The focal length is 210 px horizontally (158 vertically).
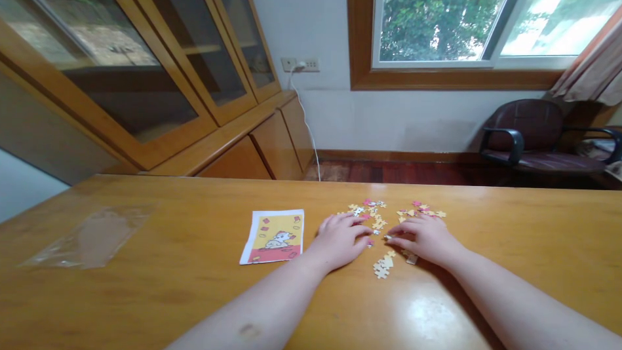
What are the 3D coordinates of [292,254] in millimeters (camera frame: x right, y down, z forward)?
(-34, 195, 370)

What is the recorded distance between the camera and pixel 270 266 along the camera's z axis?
0.36 m

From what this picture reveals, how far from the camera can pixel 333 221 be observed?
1.295 ft

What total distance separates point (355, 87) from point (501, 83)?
37.87 inches

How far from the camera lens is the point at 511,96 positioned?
4.244ft

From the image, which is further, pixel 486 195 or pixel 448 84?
pixel 448 84

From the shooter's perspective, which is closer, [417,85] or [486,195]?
[486,195]

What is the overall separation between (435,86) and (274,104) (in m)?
1.07

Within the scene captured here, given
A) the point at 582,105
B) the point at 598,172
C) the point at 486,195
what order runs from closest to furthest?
the point at 486,195 < the point at 598,172 < the point at 582,105

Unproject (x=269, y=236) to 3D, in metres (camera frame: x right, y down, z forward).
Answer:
(-0.082, 0.168, 0.423)

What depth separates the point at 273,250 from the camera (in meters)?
0.39

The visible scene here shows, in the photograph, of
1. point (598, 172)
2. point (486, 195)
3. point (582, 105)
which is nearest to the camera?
point (486, 195)

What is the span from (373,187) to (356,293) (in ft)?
1.05

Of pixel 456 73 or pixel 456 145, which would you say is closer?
pixel 456 73

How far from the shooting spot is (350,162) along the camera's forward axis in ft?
6.24

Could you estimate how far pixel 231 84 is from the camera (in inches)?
58.41

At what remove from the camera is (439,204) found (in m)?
0.42

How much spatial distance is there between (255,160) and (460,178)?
1809mm

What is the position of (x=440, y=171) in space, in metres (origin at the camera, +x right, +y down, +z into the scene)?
(1.202, -0.055, 1.742)

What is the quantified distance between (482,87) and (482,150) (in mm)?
554

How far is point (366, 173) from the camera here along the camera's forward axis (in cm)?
175.8

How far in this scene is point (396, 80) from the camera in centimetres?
139.2

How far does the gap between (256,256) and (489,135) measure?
169.2cm
